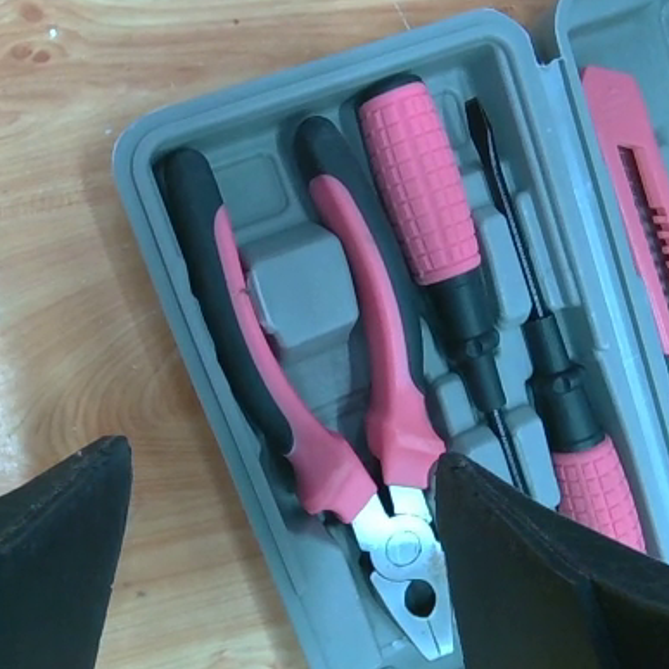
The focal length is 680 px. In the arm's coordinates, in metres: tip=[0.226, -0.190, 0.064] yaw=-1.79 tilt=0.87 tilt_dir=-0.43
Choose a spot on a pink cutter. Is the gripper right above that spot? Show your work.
Pink cutter: at (661, 286)
Spot straight below the gripper: (246, 439)
Gap right in the image ≈ 0.129 m
Gap up in the image ≈ 0.048 m
Image right, in the arm's axes = (cos(yaw), sin(yaw)) = (cos(-1.79), sin(-1.79)) = (-0.217, -0.976)
Image up, in the arm's axes = (-sin(yaw), cos(yaw)) = (0.976, -0.217)
Move = gap right × image right + gap up × image up = 0.129 × (-0.217, -0.976) + 0.048 × (0.976, -0.217) = (0.019, -0.136) m
Target = tip + move = (0.226, -0.190) + (0.019, -0.136) = (0.245, -0.326) m
Distance to move = √(0.019² + (-0.136)²) = 0.137 m
Lined up (within 0.02 m)? 0.137 ≥ 0.02, so no
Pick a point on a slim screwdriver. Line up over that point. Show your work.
Slim screwdriver: at (585, 495)
Spot straight below the gripper: (246, 439)
Gap right in the image ≈ 0.104 m
Gap up in the image ≈ -0.017 m
Image right, in the arm's axes = (cos(yaw), sin(yaw)) = (cos(-1.79), sin(-1.79)) = (-0.217, -0.976)
Image up, in the arm's axes = (-sin(yaw), cos(yaw)) = (0.976, -0.217)
Move = gap right × image right + gap up × image up = 0.104 × (-0.217, -0.976) + (-0.017) × (0.976, -0.217) = (-0.039, -0.098) m
Target = tip + move = (0.226, -0.190) + (-0.039, -0.098) = (0.187, -0.288) m
Distance to move = √((-0.039)² + (-0.098)²) = 0.105 m
Lined up to begin with (within 0.02 m)? 0.105 ≥ 0.02, so no
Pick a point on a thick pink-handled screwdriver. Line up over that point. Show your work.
Thick pink-handled screwdriver: at (419, 182)
Spot straight below the gripper: (246, 439)
Gap right in the image ≈ 0.044 m
Gap up in the image ≈ 0.072 m
Image right, in the arm's axes = (cos(yaw), sin(yaw)) = (cos(-1.79), sin(-1.79)) = (-0.217, -0.976)
Image up, in the arm's axes = (-sin(yaw), cos(yaw)) = (0.976, -0.217)
Move = gap right × image right + gap up × image up = 0.044 × (-0.217, -0.976) + 0.072 × (0.976, -0.217) = (0.061, -0.059) m
Target = tip + move = (0.226, -0.190) + (0.061, -0.059) = (0.287, -0.249) m
Distance to move = √(0.061² + (-0.059)²) = 0.085 m
Lined up to begin with (within 0.02 m)? 0.085 ≥ 0.02, so no
